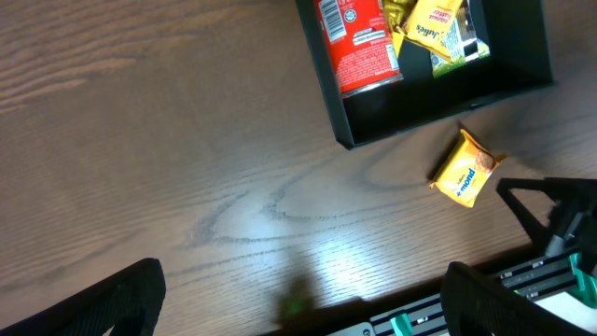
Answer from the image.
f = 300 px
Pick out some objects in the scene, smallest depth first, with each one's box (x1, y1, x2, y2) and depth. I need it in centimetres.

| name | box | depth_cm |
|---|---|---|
| red can | [315, 0, 403, 97] | 27.2 |
| yellow snack packet | [405, 0, 463, 63] | 28.5 |
| black plastic tray | [296, 0, 553, 149] | 29.5 |
| green snack packet | [431, 1, 490, 77] | 31.0 |
| yellow snack packet | [430, 129, 505, 208] | 34.0 |

